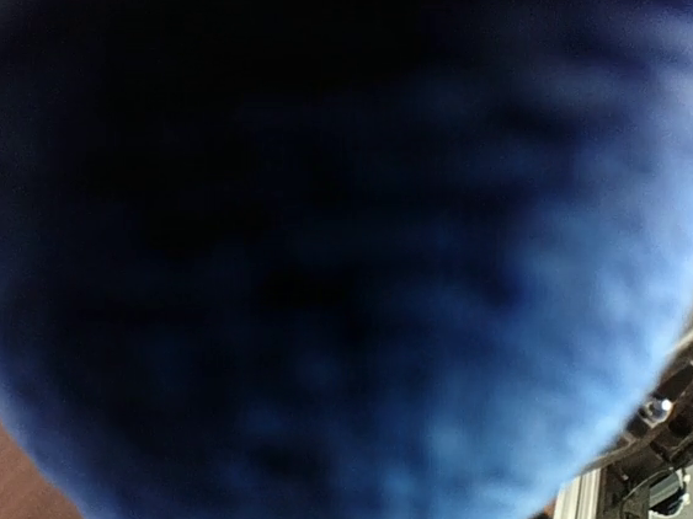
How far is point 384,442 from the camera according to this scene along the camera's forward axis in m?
0.048

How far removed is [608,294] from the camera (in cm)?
5.0

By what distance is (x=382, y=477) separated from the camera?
0.158 ft

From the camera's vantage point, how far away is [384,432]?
1.88 inches

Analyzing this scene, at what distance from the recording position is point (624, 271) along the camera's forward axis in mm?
50

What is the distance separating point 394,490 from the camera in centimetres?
4.9

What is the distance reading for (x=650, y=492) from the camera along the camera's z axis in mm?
317

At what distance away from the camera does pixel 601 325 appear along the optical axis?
0.049 m

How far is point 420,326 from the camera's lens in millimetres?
51
